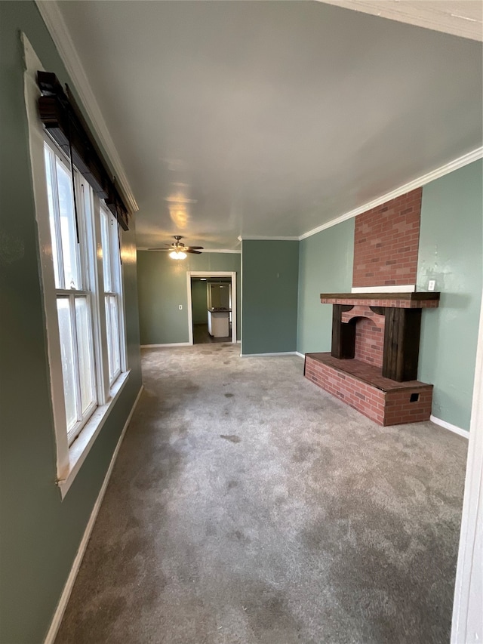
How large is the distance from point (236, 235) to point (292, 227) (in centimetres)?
121

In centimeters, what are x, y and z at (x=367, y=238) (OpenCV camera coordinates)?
(176, -116, 361)

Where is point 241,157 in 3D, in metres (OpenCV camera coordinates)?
(0.00, -1.46, 2.28)

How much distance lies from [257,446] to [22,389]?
1926 millimetres

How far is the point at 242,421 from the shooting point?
2.80m

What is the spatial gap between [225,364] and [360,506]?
3.66m

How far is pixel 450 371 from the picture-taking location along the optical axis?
256 centimetres

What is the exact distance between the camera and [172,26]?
1.17 meters

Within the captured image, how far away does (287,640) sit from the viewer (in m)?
1.02

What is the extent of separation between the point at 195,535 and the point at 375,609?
90 cm

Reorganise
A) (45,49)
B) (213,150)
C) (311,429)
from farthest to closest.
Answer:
(311,429) > (213,150) > (45,49)

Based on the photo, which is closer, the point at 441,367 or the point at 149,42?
the point at 149,42

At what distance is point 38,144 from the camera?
3.39ft

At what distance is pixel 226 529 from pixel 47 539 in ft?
2.93

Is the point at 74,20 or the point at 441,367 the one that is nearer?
the point at 74,20

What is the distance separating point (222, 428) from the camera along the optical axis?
8.73 feet

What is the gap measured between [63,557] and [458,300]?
3390mm

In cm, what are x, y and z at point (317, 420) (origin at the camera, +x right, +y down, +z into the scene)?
(83, 107, 281)

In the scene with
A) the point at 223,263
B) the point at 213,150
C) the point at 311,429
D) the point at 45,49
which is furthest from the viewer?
the point at 223,263

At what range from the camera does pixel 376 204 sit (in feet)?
11.2

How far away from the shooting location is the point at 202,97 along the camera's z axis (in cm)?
159

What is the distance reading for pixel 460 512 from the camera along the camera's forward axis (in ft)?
5.43

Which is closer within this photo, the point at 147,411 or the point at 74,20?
the point at 74,20
